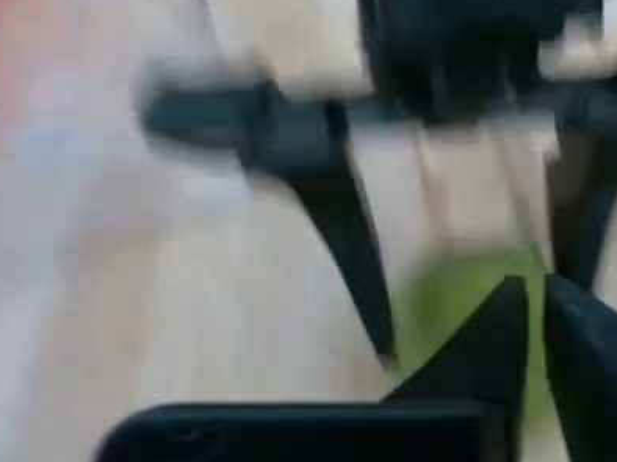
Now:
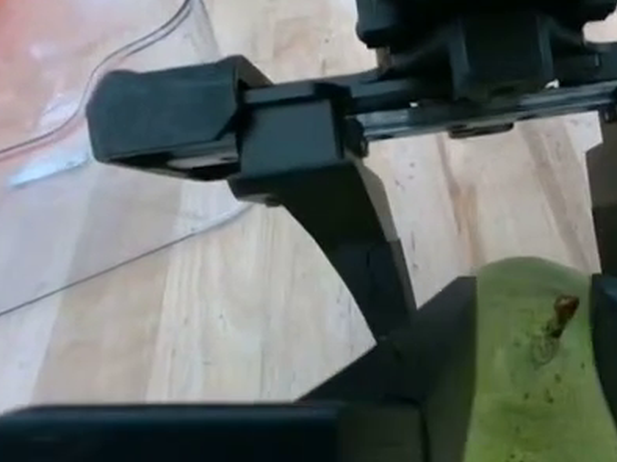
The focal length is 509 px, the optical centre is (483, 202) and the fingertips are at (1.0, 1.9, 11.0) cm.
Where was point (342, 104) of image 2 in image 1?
[337, 120]
